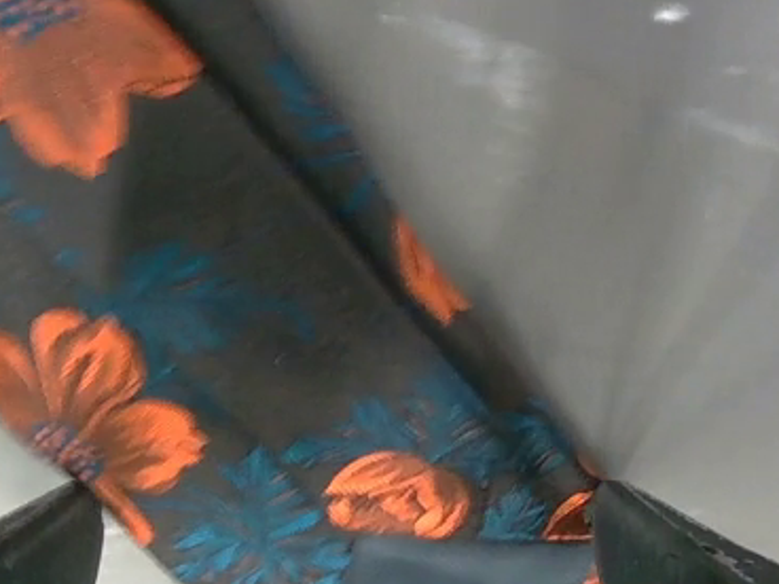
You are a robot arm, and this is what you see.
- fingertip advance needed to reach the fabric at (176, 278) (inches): 0.5
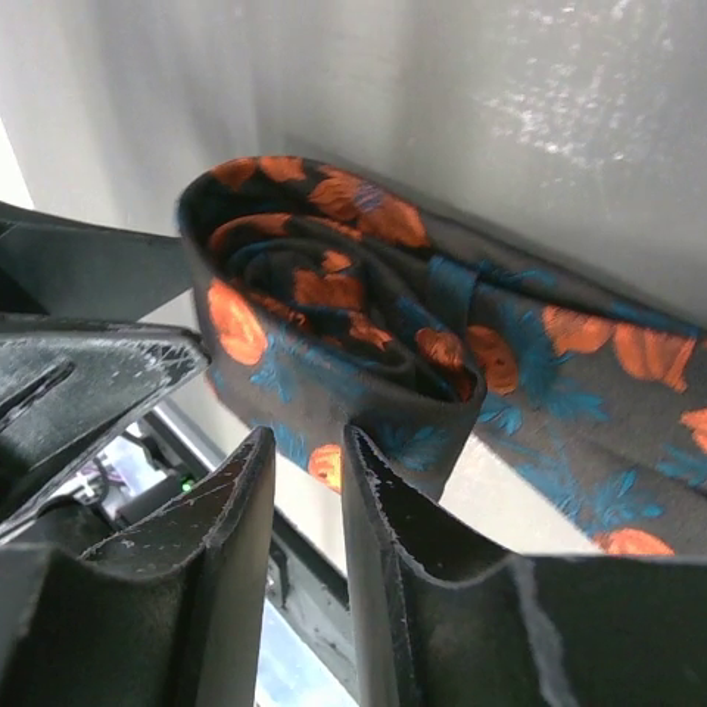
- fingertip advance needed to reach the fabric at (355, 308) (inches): 1.1
